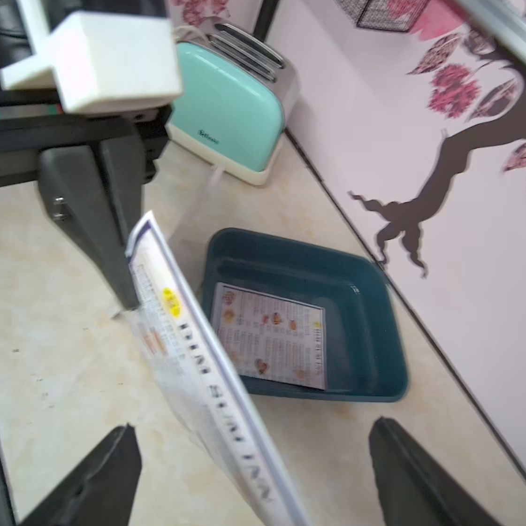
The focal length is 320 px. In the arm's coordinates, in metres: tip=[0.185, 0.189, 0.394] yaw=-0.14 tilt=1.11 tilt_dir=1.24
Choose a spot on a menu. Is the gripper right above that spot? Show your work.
Menu: pixel (197, 367)
Spot straight below the gripper: (145, 484)
Error right in the image ≈ -0.012 m (measured parallel to the ground, though from here the point appears right of the landing spot)
Error up in the image ≈ 0.035 m
Image right, in the arm's axes = (cos(yaw), sin(yaw)) = (cos(-0.14), sin(-0.14)) = (0.990, -0.140)
Image up, in the arm's axes = (-sin(yaw), cos(yaw)) = (0.140, 0.990)
Move = error right × image right + error up × image up = -0.012 × (0.990, -0.140) + 0.035 × (0.140, 0.990) = (-0.007, 0.036) m
Goal = tip + move = (0.185, 0.189) + (-0.007, 0.036) = (0.178, 0.225) m
Length of the move = √((-0.007)² + 0.036²) = 0.037 m
Lined up (within 0.02 m)? 0.037 ≥ 0.02, so no
